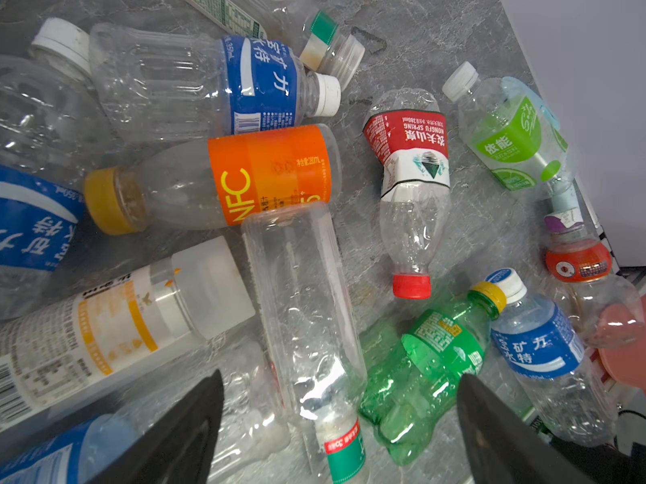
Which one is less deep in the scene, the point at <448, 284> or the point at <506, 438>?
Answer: the point at <506, 438>
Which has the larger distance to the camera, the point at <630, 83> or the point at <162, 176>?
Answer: the point at <630, 83>
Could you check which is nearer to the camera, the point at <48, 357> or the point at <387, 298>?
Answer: the point at <48, 357>
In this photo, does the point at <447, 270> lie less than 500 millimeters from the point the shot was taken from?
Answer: yep
